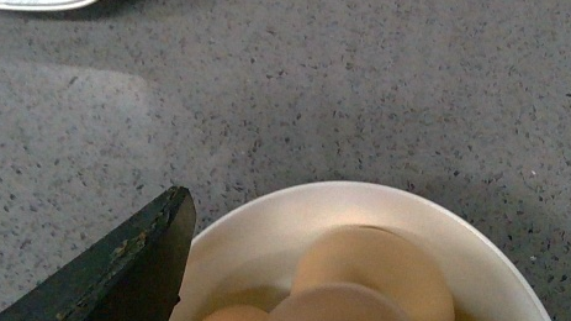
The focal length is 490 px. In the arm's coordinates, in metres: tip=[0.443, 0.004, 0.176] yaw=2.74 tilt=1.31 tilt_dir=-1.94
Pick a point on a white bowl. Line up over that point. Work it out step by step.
White bowl: at (244, 256)
Where the gripper would land: (388, 296)
Gap right in the picture: about -0.045 m
Gap up in the picture: about 0.017 m
Picture right, in the arm's axes = (cos(yaw), sin(yaw)) = (cos(2.74), sin(2.74)) = (-0.920, 0.391)
Picture up, in the arm's axes = (-sin(yaw), cos(yaw)) = (-0.391, -0.920)
Move = gap right * picture right + gap up * picture up = -0.045 * (-0.920, 0.391) + 0.017 * (-0.391, -0.920) = (0.035, -0.033) m
Target = tip + move = (0.443, 0.004) + (0.035, -0.033) = (0.478, -0.029) m
Distance to move = sqrt(0.035^2 + (-0.033)^2) = 0.048 m
Lined up before the move (within 0.02 m)? 0.048 >= 0.02, so no
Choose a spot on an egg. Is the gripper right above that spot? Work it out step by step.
Egg: at (374, 258)
Where the gripper would land: (388, 296)
Gap right in the picture: about -0.004 m
Gap up in the picture: about 0.011 m
Picture right, in the arm's axes = (cos(yaw), sin(yaw)) = (cos(2.74), sin(2.74)) = (-0.920, 0.391)
Picture up, in the arm's axes = (-sin(yaw), cos(yaw)) = (-0.391, -0.920)
Move = gap right * picture right + gap up * picture up = -0.004 * (-0.920, 0.391) + 0.011 * (-0.391, -0.920) = (-0.001, -0.012) m
Target = tip + move = (0.443, 0.004) + (-0.001, -0.012) = (0.442, -0.008) m
Distance to move = sqrt((-0.001)^2 + (-0.012)^2) = 0.012 m
Lined up (within 0.02 m)? 0.012 < 0.02, so yes
